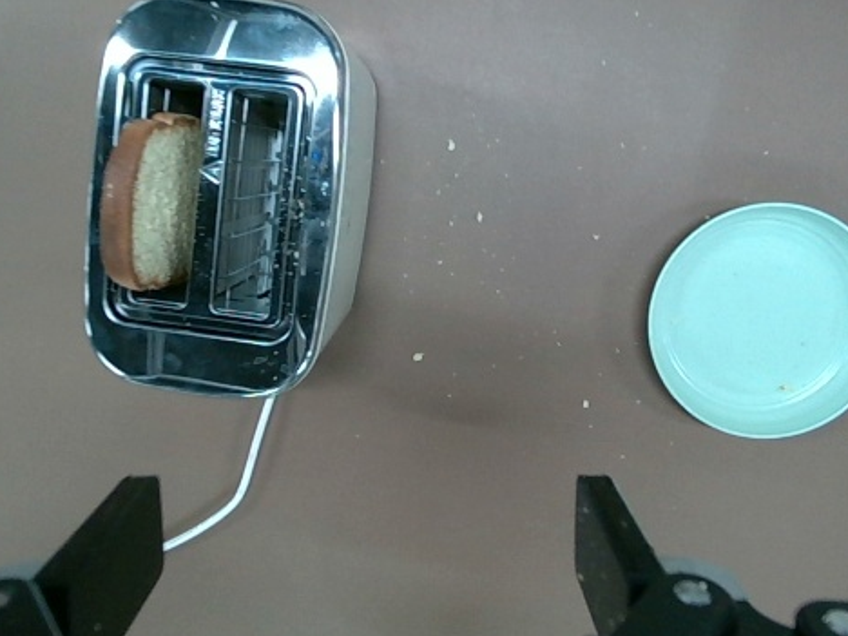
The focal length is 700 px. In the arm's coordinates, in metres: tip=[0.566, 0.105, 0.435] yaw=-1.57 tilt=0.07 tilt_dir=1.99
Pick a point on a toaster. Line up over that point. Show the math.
Toaster: at (343, 145)
Going straight down, the gripper lands at: (435, 237)
Offset right in the image ≈ -0.048 m
Offset up in the image ≈ 0.081 m
Image right, in the arm's axes = (cos(yaw), sin(yaw)) = (cos(-1.57), sin(-1.57)) = (0.001, -1.000)
Image up, in the arm's axes = (-sin(yaw), cos(yaw)) = (1.000, 0.001)
Move = offset right × image right + offset up × image up = -0.048 × (0.001, -1.000) + 0.081 × (1.000, 0.001) = (0.081, 0.048) m
Goal = tip + move = (0.566, 0.105) + (0.081, 0.048) = (0.647, 0.153) m
Distance to move = √(0.081² + 0.048²) = 0.094 m
Lined up before moving (within 0.02 m)? 0.094 ≥ 0.02, so no
